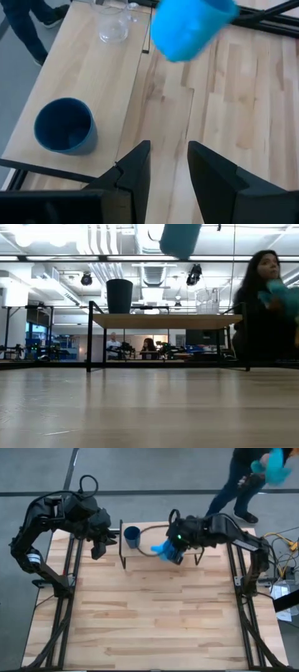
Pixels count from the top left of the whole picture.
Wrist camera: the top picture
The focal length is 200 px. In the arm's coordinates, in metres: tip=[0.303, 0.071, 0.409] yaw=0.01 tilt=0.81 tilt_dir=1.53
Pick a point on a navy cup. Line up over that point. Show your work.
Navy cup: at (65, 126)
Where the gripper would land: (149, 198)
Offset right in the image ~ -0.148 m
Offset up in the image ~ 0.101 m
Image right, in the arm's axes = (cos(yaw), sin(yaw)) = (cos(0.01), sin(0.01)) = (1.000, 0.010)
Image up, in the arm's axes = (-sin(yaw), cos(yaw)) = (-0.010, 1.000)
Move = offset right * image right + offset up * image up = -0.148 * (1.000, 0.010) + 0.101 * (-0.010, 1.000) = (-0.149, 0.100) m
Target = tip + move = (0.303, 0.071) + (-0.149, 0.100) = (0.154, 0.171) m
Distance to move = sqrt((-0.149)**2 + 0.100**2) = 0.179 m
Lined up before the move (within 0.02 m)? 0.179 >= 0.02, so no
